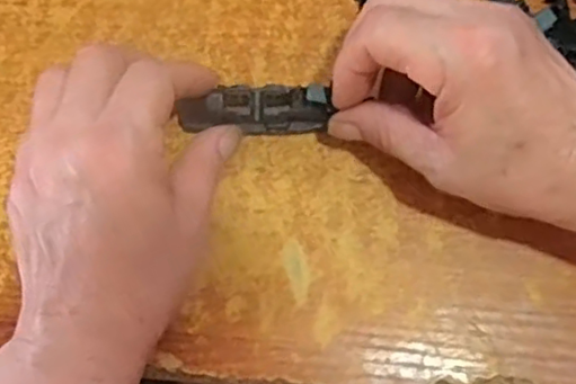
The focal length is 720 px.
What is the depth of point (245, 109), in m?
0.330
